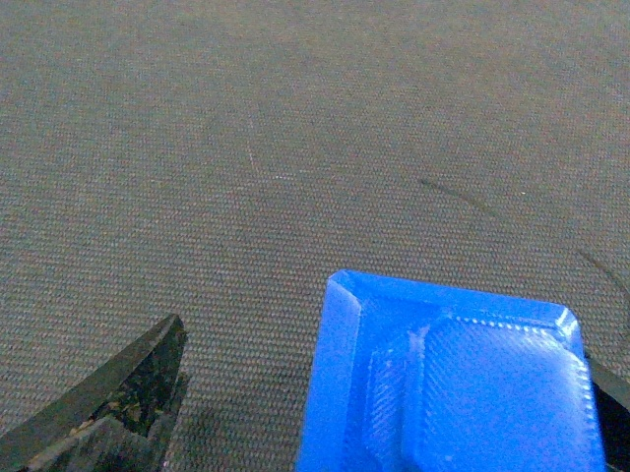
Looking at this photo, is the spot at x=43, y=371 or the spot at x=420, y=180 farther from where the picture was taken?
=> The spot at x=420, y=180, I'd say.
What is the distance between the camera and the spot at x=489, y=102? A rough figure will do.
=> I'd say 20 cm.
For my depth test, please say which of the spot at x=54, y=342 and the spot at x=323, y=383 is the farther object.
=> That would be the spot at x=54, y=342.
Say the depth of the spot at x=532, y=282. A rough figure will do.
=> Its depth is about 14 cm.
How far back from the lens is the spot at x=230, y=264? A rough figure will do.
=> I'd say 14 cm.
The spot at x=54, y=342 and the spot at x=230, y=264: distance? A rough figure will do.
=> The distance is about 6 cm.
